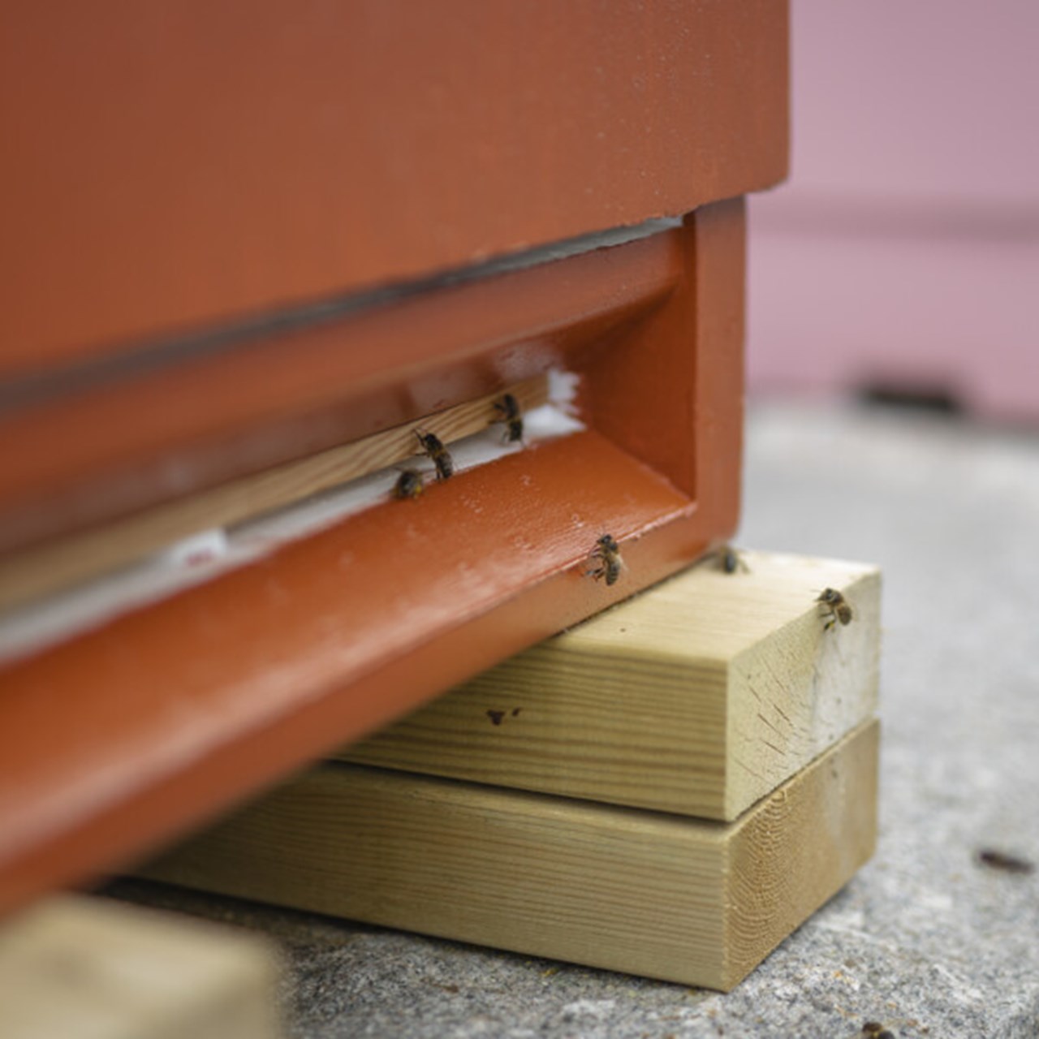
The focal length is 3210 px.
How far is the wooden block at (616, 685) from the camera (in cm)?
83.4
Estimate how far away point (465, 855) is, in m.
0.85
